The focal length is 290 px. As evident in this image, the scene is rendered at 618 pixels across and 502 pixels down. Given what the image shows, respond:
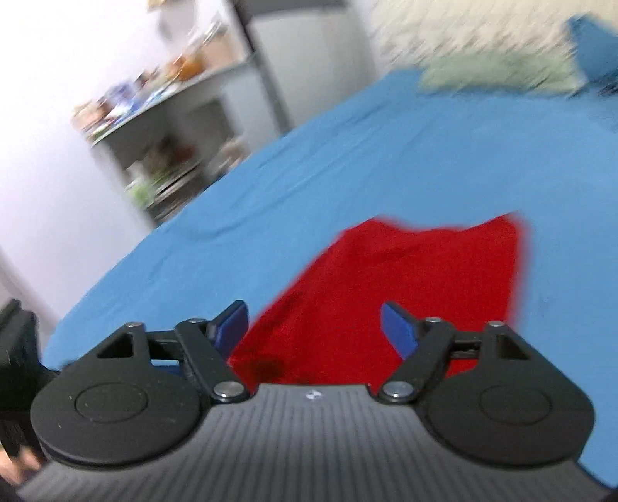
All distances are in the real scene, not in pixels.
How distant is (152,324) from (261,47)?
1.203 m

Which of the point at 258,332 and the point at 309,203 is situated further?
the point at 309,203

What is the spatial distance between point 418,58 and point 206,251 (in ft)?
4.444

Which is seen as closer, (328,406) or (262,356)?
(328,406)

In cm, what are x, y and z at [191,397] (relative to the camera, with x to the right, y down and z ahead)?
(-2.7, 3.3, 5.3)

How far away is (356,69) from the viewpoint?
4.757ft

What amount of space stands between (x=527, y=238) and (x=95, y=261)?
147.6 cm

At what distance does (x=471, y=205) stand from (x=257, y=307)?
13.84 inches

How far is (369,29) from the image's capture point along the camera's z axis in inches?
48.85

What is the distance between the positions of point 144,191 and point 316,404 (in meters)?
1.238

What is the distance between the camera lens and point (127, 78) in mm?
918

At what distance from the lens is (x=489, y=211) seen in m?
0.374

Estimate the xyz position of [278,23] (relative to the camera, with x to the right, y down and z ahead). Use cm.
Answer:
(-16.4, -106.0, 105.4)

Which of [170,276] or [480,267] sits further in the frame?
[170,276]

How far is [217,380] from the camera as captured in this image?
6.2 cm

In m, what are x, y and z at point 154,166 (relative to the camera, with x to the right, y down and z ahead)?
(-0.710, -0.361, 1.107)

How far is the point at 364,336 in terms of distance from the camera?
0.267m

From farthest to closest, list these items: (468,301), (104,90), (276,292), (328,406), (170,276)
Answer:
(104,90), (170,276), (276,292), (468,301), (328,406)

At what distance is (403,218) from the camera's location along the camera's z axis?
42.1 cm

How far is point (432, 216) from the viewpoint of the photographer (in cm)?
40.4

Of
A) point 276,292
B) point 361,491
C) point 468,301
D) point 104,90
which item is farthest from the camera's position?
point 104,90

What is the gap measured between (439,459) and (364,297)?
0.886ft

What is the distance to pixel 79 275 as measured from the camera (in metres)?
0.988
